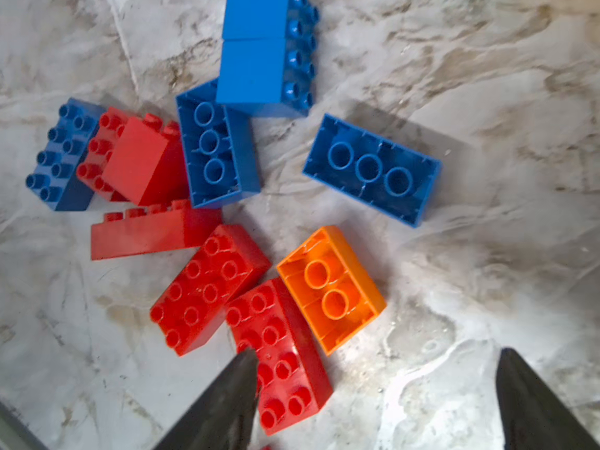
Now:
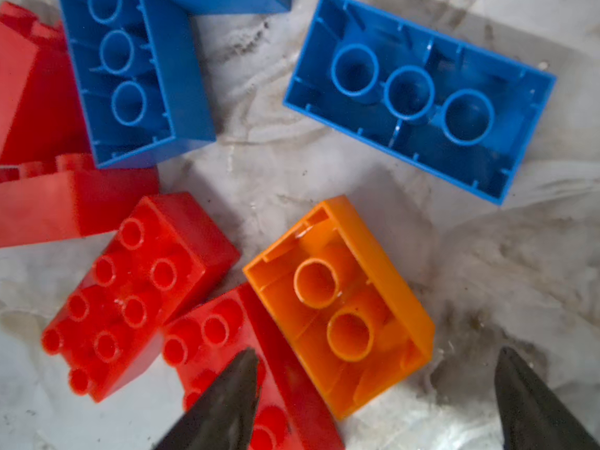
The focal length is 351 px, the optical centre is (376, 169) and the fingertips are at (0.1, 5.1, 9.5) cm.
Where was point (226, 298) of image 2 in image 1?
[264, 285]
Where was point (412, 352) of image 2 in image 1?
[370, 314]
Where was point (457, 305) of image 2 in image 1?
[402, 293]
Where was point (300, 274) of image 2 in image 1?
[308, 269]
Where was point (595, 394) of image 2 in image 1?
[483, 347]
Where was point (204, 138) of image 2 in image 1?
[254, 190]
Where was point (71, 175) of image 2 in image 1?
[182, 212]
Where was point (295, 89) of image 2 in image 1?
[309, 165]
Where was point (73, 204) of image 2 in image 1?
[182, 228]
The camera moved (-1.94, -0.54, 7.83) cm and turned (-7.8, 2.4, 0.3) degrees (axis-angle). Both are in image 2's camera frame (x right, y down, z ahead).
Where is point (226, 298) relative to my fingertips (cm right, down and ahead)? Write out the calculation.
Same point in image 1: (264, 285)
Lens distortion: small, but non-square pixels can throw off triangulation
Estimated depth ≈ 10.8 cm
Right of the camera ≈ -4.6 cm
Down from the camera ≈ 3.7 cm
Offset = (right, down, depth) − fingertips = (-4.6, 3.7, 10.8) − (0.1, 5.1, 9.5) = (-4.7, -1.4, 1.3) cm
Would the fingertips close on that exact spot? no
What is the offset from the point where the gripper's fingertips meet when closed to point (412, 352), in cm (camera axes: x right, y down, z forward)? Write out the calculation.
Same point in image 1: (370, 314)
Lens distortion: small
Corrected for the turn = (370, 314) rotated by (7.8, -2.4, -0.3) degrees = (356, 261)
Parallax in y = 261 − 352 = -91 px
Pixels from centre = 261 − 169 = 92 px
Depth = (focal length × move down − pixels from centre × move ahead) ÷ parallax = (351 × (-0.54) − 92 × 7.83) ÷ (-91) = (-189.54 − 720.36) ÷ (-91) = -909.9 ÷ (-91) = 10.0 cm
Right of the camera ≈ 1.0 cm
Down from the camera ≈ 4.9 cm
Offset = (right, down, depth) − fingertips = (1.0, 4.9, 10.0) − (0.1, 5.1, 9.5) = (0.9, -0.2, 0.5) cm
Would the fingertips close on that exact spot? maybe
